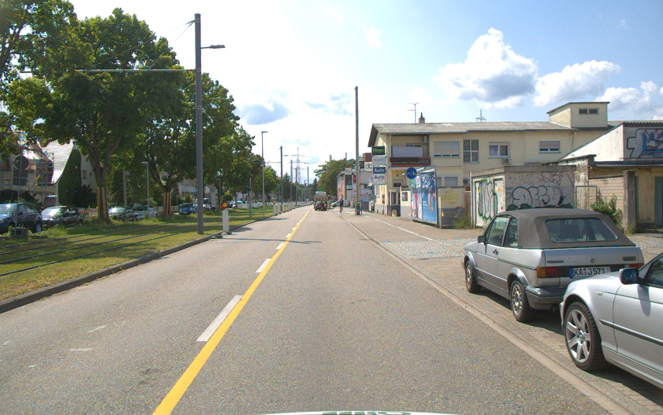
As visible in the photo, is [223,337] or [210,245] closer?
[223,337]

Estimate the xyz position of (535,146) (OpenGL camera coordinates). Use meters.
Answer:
(18.59, 5.14, -52.10)

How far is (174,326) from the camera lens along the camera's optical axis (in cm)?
702

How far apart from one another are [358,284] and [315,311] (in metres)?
2.51

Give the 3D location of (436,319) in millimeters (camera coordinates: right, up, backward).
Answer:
(1333, -1464, -7437)

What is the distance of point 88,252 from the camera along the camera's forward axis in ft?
59.4

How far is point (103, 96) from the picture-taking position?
3665 cm

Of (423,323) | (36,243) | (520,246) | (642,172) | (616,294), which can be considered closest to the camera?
(616,294)

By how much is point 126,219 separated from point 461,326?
40.4m

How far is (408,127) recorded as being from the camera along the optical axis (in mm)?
51689

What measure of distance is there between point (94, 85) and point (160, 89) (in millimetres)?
3883

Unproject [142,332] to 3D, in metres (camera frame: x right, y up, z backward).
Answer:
(-2.36, -1.48, -6.77)

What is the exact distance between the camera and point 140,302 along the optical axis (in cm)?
885

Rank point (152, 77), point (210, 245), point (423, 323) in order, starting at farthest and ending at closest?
point (152, 77) > point (210, 245) > point (423, 323)

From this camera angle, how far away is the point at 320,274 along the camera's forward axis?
11.8 metres

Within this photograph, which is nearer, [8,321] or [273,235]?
[8,321]

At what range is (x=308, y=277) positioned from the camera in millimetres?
11244

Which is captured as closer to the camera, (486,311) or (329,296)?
(486,311)

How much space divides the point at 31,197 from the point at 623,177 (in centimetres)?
5031

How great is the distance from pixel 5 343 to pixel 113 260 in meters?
8.56

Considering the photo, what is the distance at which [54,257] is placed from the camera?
16536mm

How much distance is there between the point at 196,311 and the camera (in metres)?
7.86

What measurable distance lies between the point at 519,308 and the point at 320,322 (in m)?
2.72
